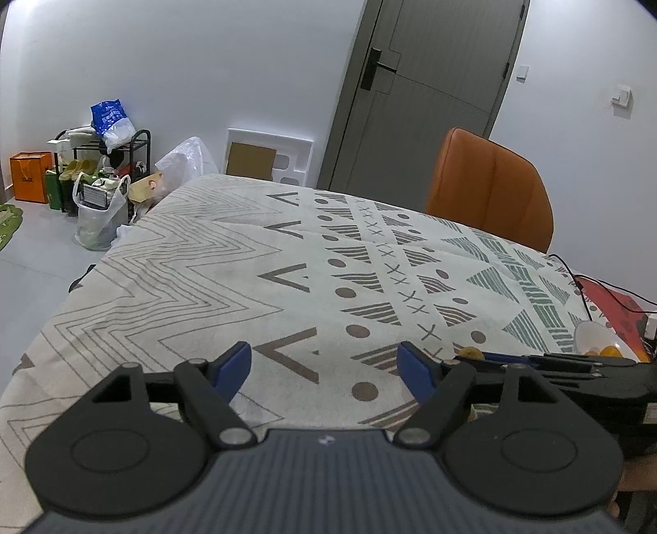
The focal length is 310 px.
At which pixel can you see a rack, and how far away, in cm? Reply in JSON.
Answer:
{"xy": [148, 143], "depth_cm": 138.1}

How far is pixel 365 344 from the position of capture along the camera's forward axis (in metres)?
0.216

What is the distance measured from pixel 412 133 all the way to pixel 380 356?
1.592 m

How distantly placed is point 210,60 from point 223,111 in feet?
1.007

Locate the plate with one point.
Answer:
(591, 335)

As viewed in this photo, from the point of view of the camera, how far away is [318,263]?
0.955ft

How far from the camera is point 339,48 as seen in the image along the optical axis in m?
1.223

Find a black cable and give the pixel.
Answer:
(580, 286)

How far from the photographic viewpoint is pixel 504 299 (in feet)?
1.064

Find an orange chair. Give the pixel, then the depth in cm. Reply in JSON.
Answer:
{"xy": [489, 193], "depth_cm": 74.0}

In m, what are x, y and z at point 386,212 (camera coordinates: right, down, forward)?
(0.090, -0.090, 0.441)

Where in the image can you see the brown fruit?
[471, 352]

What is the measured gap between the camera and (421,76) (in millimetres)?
1311

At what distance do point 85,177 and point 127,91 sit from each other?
1.802 feet

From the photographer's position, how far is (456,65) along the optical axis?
1.259 m

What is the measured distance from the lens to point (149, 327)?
0.599 feet

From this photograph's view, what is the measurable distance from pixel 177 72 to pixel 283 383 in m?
1.712

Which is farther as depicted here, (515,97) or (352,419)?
(515,97)

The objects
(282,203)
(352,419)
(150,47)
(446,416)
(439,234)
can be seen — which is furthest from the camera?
(150,47)

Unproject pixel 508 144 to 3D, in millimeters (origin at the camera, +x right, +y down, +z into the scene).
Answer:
(990, -702, 1330)

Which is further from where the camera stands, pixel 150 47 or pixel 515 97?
pixel 515 97

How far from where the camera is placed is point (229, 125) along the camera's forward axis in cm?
143.2
